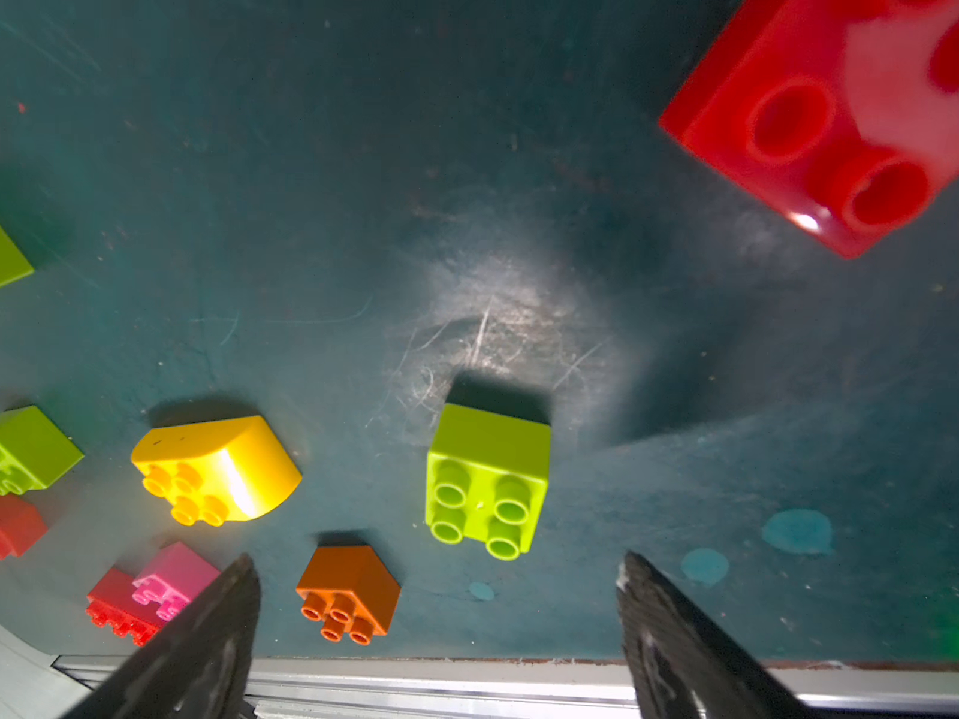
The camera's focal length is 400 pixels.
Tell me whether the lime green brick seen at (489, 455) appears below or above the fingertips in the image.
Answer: The lime green brick seen at (489, 455) appears above the fingertips in the image.
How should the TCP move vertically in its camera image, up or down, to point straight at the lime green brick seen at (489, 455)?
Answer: To face the lime green brick seen at (489, 455) head-on, the arm should shift in its camera frame up.
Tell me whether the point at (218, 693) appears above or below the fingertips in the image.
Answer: The point at (218, 693) appears below the fingertips in the image.
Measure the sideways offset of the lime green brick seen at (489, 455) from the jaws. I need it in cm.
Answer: For the fingers to line up with the lime green brick seen at (489, 455), the hand should shift 1.5 cm to the right.
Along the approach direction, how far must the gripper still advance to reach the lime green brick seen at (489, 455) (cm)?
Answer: Only counting the approach direction, the lime green brick seen at (489, 455) is forward of the fingertip plane by 1.9 cm.
